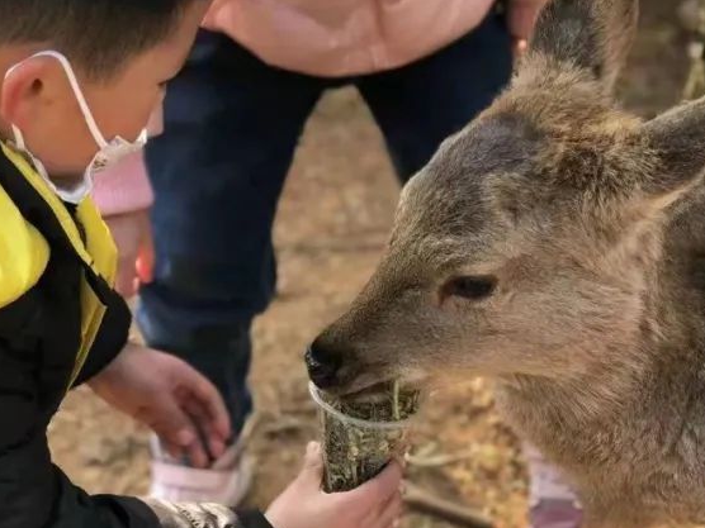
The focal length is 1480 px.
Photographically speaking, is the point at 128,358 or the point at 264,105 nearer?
the point at 128,358

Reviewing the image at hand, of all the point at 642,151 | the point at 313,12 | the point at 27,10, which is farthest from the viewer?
the point at 313,12

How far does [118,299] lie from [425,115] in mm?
982

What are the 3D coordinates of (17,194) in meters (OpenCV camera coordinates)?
(-0.40, -0.08, 1.74)

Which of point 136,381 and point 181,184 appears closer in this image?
point 136,381

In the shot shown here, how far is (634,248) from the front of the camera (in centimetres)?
229

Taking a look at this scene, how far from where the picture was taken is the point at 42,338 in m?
1.83

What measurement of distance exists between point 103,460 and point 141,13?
185cm

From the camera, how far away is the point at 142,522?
1909mm

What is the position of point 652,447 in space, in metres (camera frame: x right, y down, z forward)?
(0.49, 0.30, 2.47)

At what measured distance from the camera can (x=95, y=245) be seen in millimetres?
2014

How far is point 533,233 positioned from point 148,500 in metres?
0.68

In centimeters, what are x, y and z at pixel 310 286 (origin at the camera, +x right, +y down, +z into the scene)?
(-11, 6, 381)

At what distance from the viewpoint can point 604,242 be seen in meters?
2.24

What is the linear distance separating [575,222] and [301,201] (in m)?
1.97

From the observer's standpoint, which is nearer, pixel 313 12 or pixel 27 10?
pixel 27 10

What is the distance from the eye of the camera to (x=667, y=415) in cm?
245

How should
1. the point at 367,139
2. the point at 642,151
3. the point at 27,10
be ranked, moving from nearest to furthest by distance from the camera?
the point at 27,10, the point at 642,151, the point at 367,139

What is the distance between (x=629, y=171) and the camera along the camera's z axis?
216cm

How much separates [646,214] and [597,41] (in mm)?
325

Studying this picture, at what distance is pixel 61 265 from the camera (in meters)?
1.83

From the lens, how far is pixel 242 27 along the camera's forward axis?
269 centimetres

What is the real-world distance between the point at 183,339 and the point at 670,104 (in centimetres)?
199
